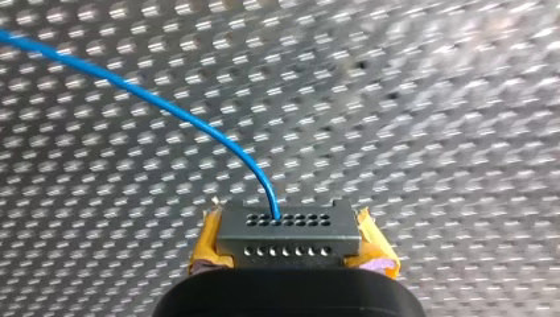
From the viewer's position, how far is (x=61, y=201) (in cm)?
30.6

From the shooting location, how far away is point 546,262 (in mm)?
291

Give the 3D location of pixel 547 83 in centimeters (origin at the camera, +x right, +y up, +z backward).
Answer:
(15.4, 5.0, -23.1)

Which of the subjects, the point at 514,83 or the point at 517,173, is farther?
the point at 517,173

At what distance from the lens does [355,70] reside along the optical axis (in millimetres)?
239

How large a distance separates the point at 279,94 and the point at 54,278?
0.850 ft

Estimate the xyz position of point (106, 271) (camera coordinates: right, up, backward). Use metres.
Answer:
(-0.148, -0.086, -0.337)

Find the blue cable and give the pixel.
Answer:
[167,107]

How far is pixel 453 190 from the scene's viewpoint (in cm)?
27.1

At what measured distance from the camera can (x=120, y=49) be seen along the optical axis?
0.805 feet

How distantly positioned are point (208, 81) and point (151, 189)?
9.6cm

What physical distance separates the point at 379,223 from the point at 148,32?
20.0 centimetres

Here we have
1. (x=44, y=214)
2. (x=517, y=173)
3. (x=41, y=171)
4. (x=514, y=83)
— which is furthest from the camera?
(x=44, y=214)

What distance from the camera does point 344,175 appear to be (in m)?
0.27

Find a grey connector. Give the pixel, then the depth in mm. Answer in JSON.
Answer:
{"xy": [287, 230], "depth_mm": 117}

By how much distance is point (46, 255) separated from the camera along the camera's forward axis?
13.17 inches

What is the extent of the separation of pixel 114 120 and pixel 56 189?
0.08m

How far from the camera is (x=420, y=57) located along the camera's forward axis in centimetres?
23.2

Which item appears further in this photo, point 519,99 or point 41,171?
point 41,171
